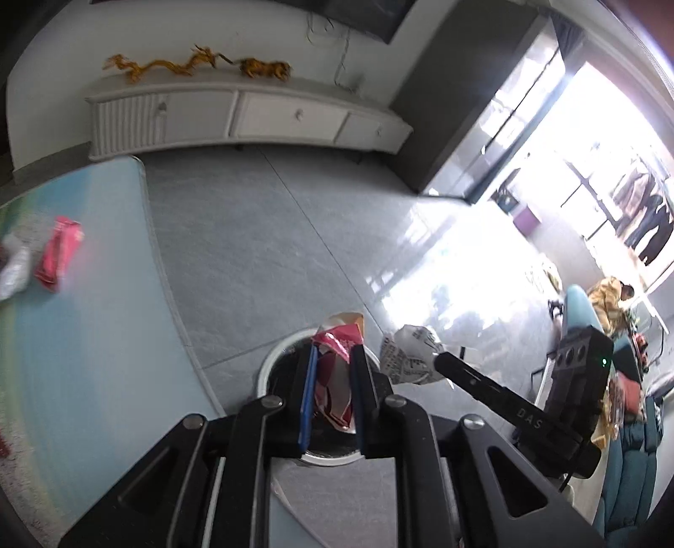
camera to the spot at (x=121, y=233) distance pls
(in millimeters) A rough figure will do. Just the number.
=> 202
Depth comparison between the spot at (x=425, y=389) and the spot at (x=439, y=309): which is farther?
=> spot at (x=439, y=309)
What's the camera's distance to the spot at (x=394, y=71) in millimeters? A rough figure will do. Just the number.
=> 1285
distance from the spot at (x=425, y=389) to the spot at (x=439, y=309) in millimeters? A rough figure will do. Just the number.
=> 405
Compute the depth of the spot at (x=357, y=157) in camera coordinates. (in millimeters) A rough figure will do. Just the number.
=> 1641
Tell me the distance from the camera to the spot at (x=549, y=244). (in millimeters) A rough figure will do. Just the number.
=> 2627
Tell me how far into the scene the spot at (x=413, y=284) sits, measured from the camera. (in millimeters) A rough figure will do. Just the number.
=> 1118
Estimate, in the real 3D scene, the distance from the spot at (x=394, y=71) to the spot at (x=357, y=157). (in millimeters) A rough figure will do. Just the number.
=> 713
